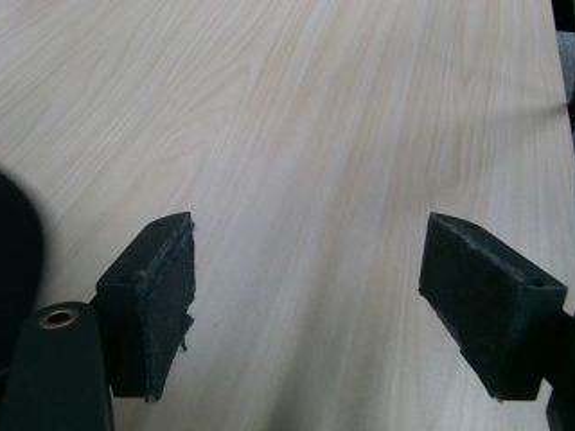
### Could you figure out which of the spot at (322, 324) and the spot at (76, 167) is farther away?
the spot at (76, 167)

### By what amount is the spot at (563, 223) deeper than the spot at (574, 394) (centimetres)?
15.0 cm

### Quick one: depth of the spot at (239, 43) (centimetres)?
34.3 cm

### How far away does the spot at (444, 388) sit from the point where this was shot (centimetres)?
16.8 cm

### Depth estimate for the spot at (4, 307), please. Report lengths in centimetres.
18.9 cm

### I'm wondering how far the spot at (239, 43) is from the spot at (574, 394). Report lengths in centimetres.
34.3 cm

